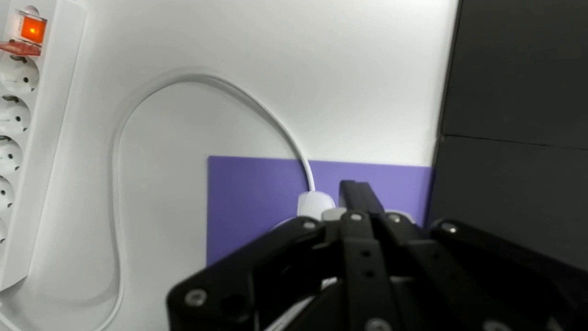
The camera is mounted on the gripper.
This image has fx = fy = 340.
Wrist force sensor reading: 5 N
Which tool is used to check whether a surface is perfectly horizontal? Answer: A spirit level
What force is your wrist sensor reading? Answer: 5 N
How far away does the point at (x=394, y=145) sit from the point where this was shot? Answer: 374 mm.
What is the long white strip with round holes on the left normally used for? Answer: Powering several electrical devices
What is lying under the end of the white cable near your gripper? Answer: A flat purple sheet
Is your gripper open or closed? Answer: Closed
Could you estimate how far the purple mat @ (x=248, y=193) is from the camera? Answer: 385 mm.
